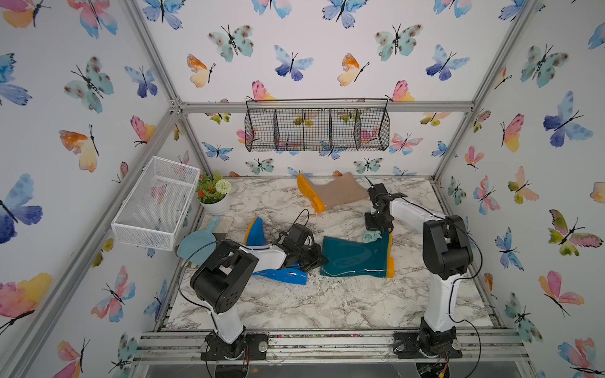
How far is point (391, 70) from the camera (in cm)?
86.5
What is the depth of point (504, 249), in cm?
83.0
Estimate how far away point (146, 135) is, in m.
0.817
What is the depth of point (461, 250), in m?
0.559
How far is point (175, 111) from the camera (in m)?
0.919
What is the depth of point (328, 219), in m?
1.073
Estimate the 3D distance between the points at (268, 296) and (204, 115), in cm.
77.5
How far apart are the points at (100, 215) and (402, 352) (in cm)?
93.2
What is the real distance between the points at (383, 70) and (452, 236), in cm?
63.0
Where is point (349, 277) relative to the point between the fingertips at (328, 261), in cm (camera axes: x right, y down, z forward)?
7.9, 5.6, -1.3
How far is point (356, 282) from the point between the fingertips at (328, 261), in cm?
12.8
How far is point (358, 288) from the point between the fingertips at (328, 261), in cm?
14.5
